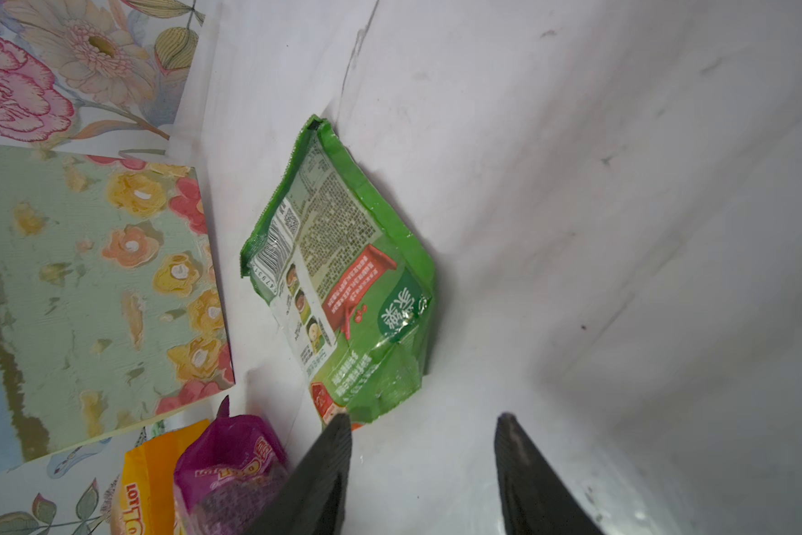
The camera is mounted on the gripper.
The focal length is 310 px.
[request] Which way should the orange-yellow packet at (142, 520) slide to reach the nearer side edge of the photo, left or right?
[reply] left
[request] Coming at the green packet at (338, 268) from the side opposite the orange-yellow packet at (142, 520): is that the right or left in the camera image?
[reply] right
[request] After a vertical cut through the gripper's center, which piece, left or right, should I keep to get rid of the purple-red packet at (229, 472)?
[reply] right
[request] Suppose the green packet at (338, 268) were placed in the orange-yellow packet at (142, 520)'s spot. Would it appear larger in the camera image than it does now?
[reply] no
[request] For the purple-red packet at (229, 472) to come late in a sideways sweep across the picture, which side should the sweep start on, left or right?
[reply] right
[request] In top-left-origin pixel coordinates, is the y of the orange-yellow packet at (142, 520) minus the y of the green packet at (338, 268) positive or negative?
[reply] positive
